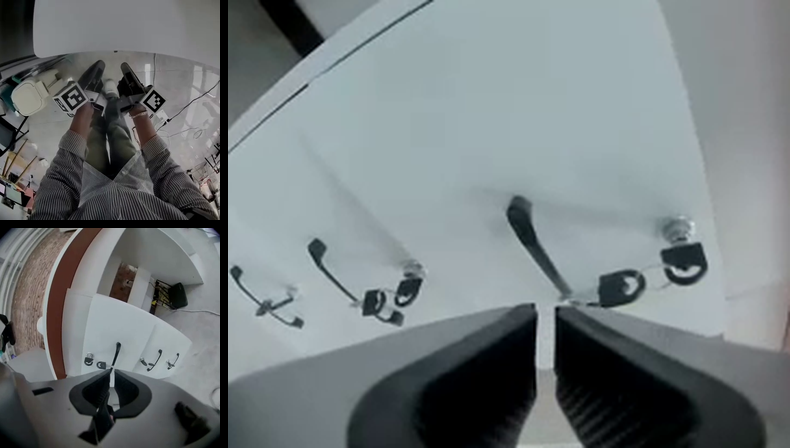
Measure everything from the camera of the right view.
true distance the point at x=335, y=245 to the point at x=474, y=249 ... 129 mm.
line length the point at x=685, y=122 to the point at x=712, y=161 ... 63 mm.
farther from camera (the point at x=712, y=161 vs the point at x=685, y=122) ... The point at x=712, y=161.
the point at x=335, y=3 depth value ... 558 mm.
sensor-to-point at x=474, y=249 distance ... 195 mm.
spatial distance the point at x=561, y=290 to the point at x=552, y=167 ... 85 mm.
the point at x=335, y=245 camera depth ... 252 mm.
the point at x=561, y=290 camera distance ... 197 mm.
